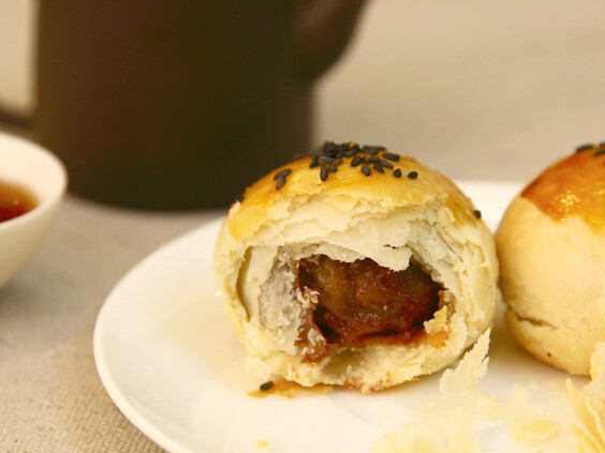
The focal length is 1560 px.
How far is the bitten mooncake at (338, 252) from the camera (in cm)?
29.2
